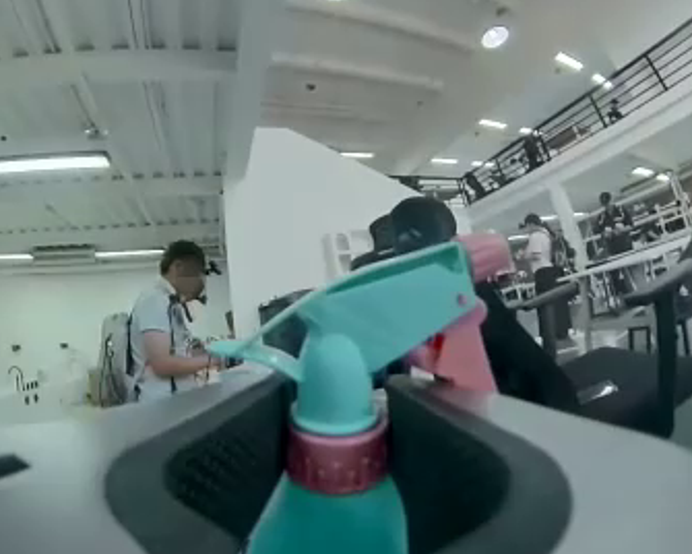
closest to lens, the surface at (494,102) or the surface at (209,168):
the surface at (209,168)
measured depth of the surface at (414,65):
575 cm
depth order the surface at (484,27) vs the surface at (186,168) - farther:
the surface at (484,27)
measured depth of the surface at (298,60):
503 cm
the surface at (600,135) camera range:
404 cm
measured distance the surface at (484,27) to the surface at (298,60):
389 cm
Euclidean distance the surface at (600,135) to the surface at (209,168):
605 cm
